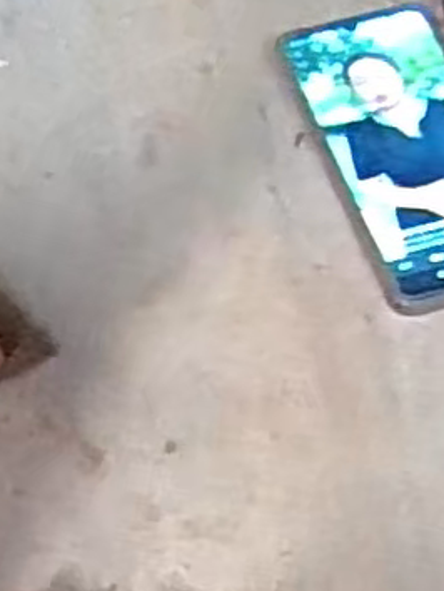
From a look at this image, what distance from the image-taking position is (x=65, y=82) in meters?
0.520

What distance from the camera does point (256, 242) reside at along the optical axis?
46.0 cm

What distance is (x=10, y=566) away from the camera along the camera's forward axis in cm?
36.9

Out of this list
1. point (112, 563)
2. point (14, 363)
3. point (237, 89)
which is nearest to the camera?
point (112, 563)

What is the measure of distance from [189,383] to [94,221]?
94 mm

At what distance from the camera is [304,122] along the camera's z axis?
1.635 ft

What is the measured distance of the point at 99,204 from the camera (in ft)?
1.546

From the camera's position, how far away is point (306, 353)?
1.399ft

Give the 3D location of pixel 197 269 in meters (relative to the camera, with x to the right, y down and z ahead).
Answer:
(-0.011, -0.011, 0.450)

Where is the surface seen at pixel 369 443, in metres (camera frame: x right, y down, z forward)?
(0.057, 0.057, 0.401)

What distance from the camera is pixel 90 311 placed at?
0.438 metres

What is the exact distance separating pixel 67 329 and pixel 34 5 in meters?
0.208

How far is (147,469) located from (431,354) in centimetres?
12.5

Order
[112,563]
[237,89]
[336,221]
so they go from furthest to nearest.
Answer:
[237,89]
[336,221]
[112,563]

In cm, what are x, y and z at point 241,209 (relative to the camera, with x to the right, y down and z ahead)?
(0.8, -3.8, 47.2)

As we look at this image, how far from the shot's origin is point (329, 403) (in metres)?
0.413

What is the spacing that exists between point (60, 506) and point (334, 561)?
0.105m

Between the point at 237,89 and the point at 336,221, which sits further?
the point at 237,89

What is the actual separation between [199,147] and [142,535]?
19.5cm

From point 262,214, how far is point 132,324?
81mm

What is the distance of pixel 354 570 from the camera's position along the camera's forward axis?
0.371 meters

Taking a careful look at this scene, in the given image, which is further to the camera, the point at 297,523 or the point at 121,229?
the point at 121,229

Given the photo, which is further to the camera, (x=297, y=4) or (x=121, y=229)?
(x=297, y=4)
